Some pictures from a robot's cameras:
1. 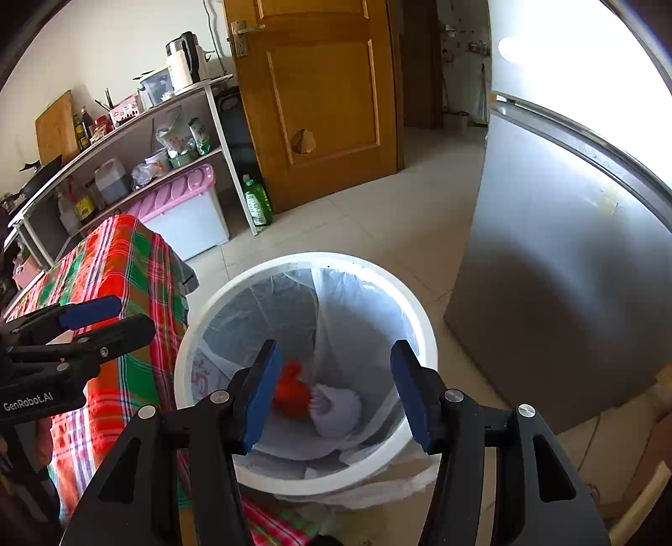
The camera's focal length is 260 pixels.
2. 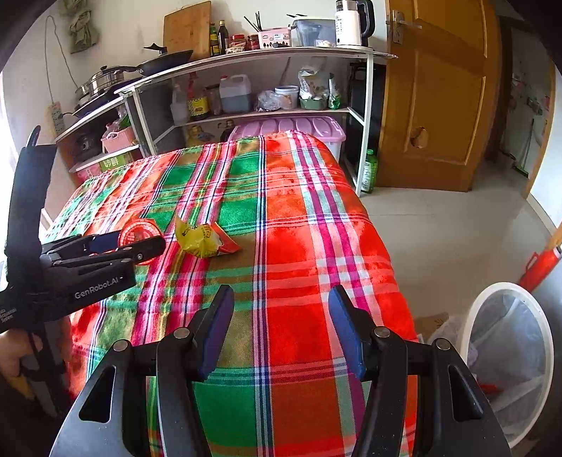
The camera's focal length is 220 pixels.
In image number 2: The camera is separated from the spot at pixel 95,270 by 10 centimeters.
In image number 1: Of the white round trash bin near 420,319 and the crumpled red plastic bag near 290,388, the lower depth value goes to the white round trash bin.
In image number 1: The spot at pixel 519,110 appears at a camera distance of 25 centimeters.
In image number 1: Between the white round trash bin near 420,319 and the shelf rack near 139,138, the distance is 151 centimeters.
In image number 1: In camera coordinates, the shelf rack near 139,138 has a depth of 90 centimeters.
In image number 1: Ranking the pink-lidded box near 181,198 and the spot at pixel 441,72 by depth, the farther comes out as the spot at pixel 441,72.
